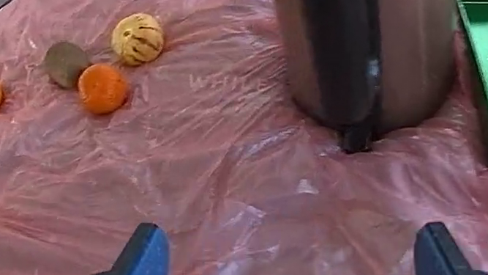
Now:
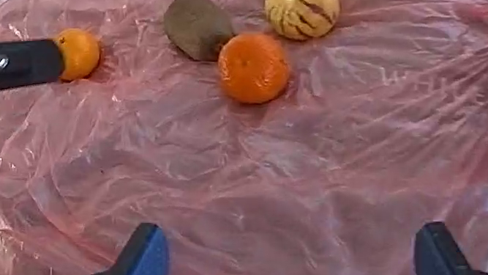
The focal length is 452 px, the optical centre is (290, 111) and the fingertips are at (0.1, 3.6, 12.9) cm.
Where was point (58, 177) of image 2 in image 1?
out of view
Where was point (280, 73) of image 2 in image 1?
[119, 90]
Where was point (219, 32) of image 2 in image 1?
[81, 67]
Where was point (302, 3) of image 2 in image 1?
[134, 38]
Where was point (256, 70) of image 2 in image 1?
[102, 90]
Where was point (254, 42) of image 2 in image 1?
[100, 71]
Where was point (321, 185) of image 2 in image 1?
[144, 156]
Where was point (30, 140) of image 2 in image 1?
out of view
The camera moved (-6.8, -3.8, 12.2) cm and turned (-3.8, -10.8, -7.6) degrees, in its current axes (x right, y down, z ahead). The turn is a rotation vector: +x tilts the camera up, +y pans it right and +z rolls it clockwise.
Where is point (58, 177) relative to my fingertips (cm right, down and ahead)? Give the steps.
In image 1: out of view, so can't triangulate
Depth by eye ≈ 26.3 cm
Right of the camera ≈ -15.0 cm
Down from the camera ≈ 4.2 cm
From the fingertips = (right, down, depth) - fingertips = (-15.0, 4.2, 26.3) - (0.1, 3.6, 12.9) = (-15.1, 0.6, 13.4) cm
Would the fingertips close on that exact spot? no
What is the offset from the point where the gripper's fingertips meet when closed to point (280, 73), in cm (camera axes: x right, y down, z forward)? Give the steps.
In image 1: (119, 90)
Lens distortion: too large to triangulate
Depth by eye ≈ 28.3 cm
Right of the camera = (x - centre x) · depth / focal length = (280 - 290) · 28.3 / 452 = -0.6 cm
Down from the camera = (y - centre y) · depth / focal length = (73 - 111) · 28.3 / 452 = -2.4 cm
From the fingertips = (right, down, depth) - fingertips = (-0.6, -2.4, 28.3) - (0.1, 3.6, 12.9) = (-0.7, -6.0, 15.4) cm
Would the fingertips close on that exact spot? no
